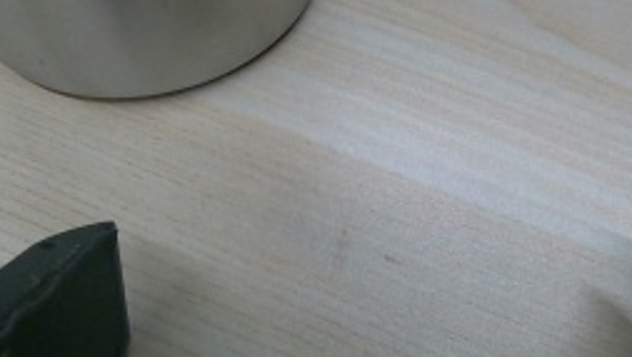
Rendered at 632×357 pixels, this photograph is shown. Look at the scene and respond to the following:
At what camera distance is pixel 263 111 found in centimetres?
12.3

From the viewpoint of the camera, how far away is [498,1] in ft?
0.452

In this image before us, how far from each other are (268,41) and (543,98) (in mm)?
64

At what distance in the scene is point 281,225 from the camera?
0.108m

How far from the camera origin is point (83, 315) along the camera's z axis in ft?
0.234

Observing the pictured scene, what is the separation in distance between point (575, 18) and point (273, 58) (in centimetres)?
7.5

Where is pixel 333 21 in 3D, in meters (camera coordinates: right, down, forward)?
(0.005, -0.039, 0.136)

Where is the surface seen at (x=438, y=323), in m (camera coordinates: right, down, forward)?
(0.022, 0.027, 0.097)

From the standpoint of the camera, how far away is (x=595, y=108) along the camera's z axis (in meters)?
0.120

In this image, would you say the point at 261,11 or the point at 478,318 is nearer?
the point at 478,318

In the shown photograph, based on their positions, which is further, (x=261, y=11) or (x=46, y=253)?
(x=261, y=11)

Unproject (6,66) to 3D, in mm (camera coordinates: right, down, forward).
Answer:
(-73, -26, 131)

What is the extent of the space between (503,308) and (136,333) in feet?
0.221

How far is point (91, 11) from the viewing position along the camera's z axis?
104 millimetres

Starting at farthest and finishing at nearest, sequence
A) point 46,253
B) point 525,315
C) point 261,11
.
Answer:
point 261,11 > point 525,315 > point 46,253

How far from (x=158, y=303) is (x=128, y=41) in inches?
2.05

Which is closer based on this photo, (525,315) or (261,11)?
(525,315)

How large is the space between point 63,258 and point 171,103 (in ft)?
0.199

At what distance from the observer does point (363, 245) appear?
10.6cm

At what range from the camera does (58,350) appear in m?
0.066

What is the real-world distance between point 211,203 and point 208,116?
22mm

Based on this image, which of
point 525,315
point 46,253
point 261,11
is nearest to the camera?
point 46,253

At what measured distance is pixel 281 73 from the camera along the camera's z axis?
12.8cm
